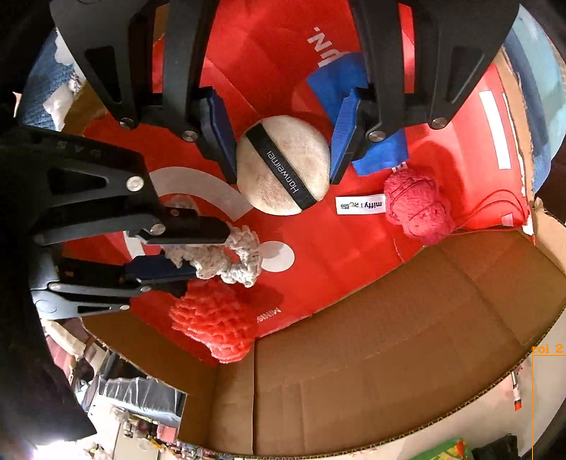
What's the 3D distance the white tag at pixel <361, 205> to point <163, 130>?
roughly 14.7 centimetres

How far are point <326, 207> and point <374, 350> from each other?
roughly 11.3 centimetres

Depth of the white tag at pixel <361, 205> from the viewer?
roughly 14.2 centimetres

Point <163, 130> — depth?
roughly 12.0 centimetres

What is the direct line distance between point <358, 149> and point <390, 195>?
roughly 5.9 centimetres

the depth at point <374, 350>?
roughly 13.7 centimetres

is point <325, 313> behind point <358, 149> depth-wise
yep

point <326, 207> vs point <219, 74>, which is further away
point <326, 207>

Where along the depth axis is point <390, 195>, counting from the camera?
roughly 13.1 centimetres

